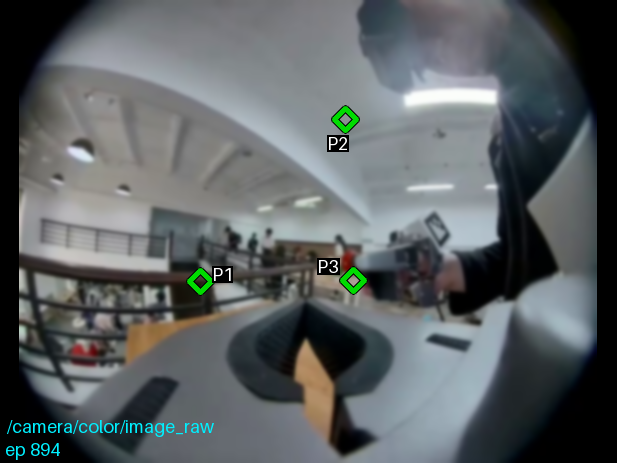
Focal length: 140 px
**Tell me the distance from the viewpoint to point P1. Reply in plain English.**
It's roughly 0.58 m from the lens.

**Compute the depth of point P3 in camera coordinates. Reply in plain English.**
1.48 m or so.

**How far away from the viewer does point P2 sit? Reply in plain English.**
Estimated at 1.35 m.

